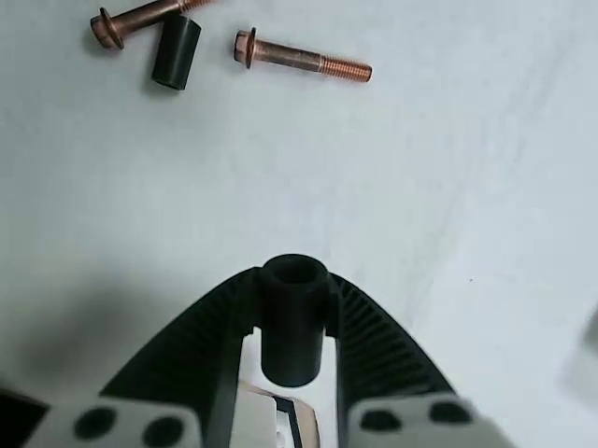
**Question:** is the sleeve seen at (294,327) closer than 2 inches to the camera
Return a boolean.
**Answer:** false

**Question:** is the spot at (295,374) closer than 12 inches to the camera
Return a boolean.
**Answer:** true

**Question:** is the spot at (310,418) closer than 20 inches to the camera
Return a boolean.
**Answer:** true

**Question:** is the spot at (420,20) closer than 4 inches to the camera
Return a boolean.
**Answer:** false

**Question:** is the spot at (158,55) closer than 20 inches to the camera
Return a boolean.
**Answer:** true

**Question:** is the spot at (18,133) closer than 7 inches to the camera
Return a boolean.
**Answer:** false

